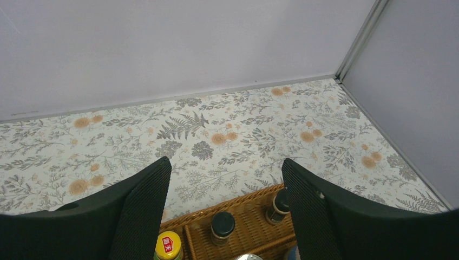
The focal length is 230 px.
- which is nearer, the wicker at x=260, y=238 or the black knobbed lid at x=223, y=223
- The black knobbed lid.
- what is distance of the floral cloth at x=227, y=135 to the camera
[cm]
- 66.9 cm.
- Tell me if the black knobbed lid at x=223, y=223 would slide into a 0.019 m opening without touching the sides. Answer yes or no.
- No.
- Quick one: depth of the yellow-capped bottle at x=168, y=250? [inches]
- 11.5 in.
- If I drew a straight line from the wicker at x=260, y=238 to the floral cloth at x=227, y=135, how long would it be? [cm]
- 28.9 cm.
